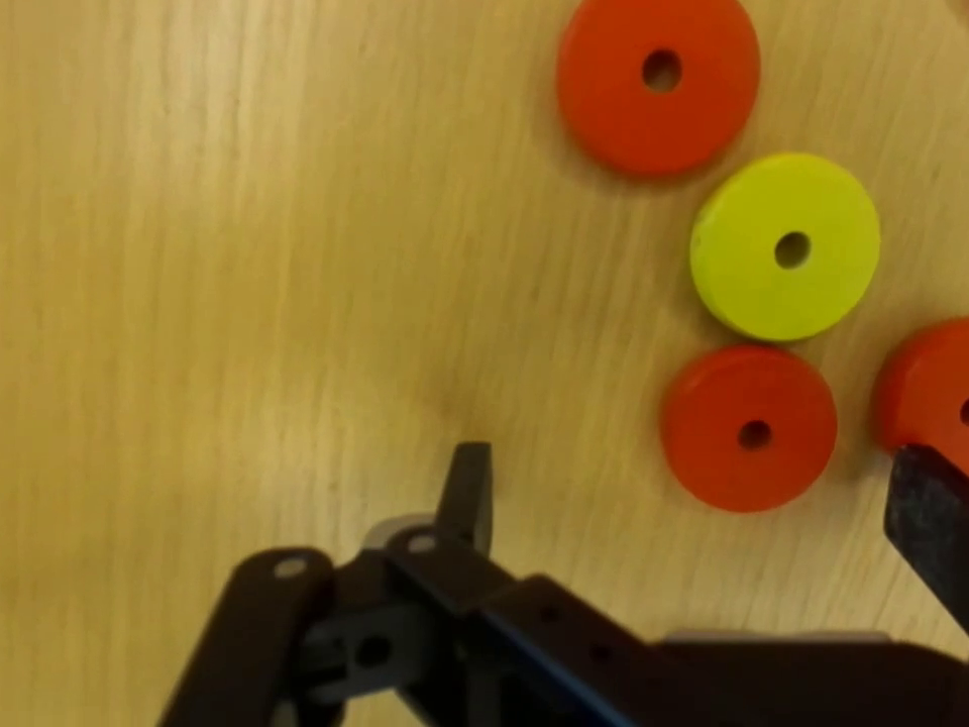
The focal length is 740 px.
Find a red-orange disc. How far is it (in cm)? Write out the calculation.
Position in the image: (748, 415)
Edges: (661, 428), (837, 428)
Apparent size = 837 - 661 = 176 px
Real size: about 3.7 cm
Depth = focal length * real size / apparent size = 740 * 3.7 / 176 = 15.6 cm
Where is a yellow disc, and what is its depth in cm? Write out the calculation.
Position in the image: (784, 253)
Edges: (716, 317), (855, 178)
Apparent size = sqrt((855 - 716)^2 + (317 - 178)^2) = 197 px
Real size: about 3.6 cm
Depth = focal length * real size / apparent size = 740 * 3.6 / 197 = 13.5 cm
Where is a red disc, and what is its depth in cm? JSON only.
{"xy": [968, 385], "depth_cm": 15.4}
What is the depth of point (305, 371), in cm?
15.5
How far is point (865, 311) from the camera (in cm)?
15.9
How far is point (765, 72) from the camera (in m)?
0.14
